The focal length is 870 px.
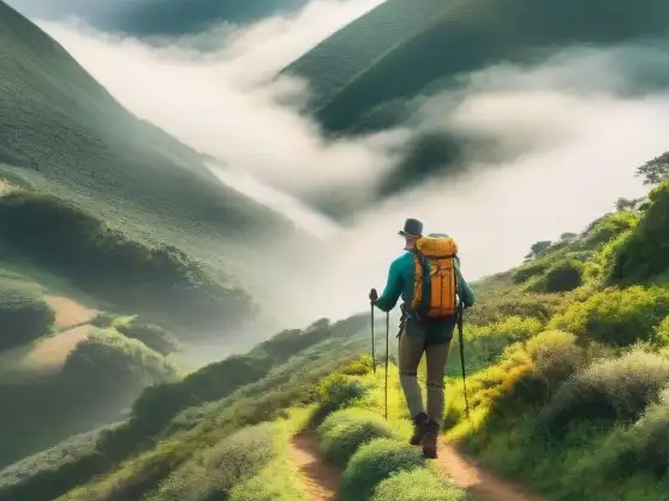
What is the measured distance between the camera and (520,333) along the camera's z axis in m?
22.1

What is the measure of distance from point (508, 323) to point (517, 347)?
4.53 m

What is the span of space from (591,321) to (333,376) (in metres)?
10.0

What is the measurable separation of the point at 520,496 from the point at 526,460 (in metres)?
1.22

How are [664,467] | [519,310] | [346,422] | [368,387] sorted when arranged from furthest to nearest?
[519,310] → [368,387] → [346,422] → [664,467]

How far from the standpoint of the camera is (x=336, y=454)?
15.9 metres

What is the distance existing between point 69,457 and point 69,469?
4.21 metres

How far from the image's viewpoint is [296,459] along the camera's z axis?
663 inches

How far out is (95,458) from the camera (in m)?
64.0

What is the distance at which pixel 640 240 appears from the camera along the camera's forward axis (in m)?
25.1

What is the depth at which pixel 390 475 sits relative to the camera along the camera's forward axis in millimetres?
12810

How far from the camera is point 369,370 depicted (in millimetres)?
25386

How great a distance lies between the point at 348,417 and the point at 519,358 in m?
3.64

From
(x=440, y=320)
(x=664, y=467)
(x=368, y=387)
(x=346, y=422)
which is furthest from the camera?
(x=368, y=387)

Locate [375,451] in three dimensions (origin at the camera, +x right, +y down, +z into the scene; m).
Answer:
(0.65, 3.16, 13.79)

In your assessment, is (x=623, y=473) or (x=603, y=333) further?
(x=603, y=333)

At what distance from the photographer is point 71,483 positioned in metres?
62.7

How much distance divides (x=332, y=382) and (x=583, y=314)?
25.3 feet

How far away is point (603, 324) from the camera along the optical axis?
57.0ft

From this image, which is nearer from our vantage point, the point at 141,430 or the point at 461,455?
the point at 461,455

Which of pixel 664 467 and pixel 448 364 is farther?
pixel 448 364

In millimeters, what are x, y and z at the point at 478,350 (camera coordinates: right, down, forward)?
(3626, 2505, 21882)

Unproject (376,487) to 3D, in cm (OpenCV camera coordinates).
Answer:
(61, 341, 1265)
